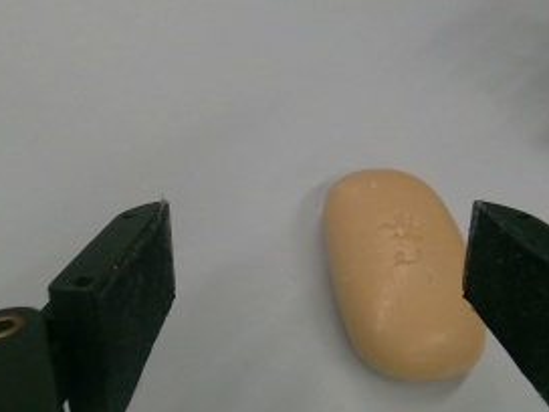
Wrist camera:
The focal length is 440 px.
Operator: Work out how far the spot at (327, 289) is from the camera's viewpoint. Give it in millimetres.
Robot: 183
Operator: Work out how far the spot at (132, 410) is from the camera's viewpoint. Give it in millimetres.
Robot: 151
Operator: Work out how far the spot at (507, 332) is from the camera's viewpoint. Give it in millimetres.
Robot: 86
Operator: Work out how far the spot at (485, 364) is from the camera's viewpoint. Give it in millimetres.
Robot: 171
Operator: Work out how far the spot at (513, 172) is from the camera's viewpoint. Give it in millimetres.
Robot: 230
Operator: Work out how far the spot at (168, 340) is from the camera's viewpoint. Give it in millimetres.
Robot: 166
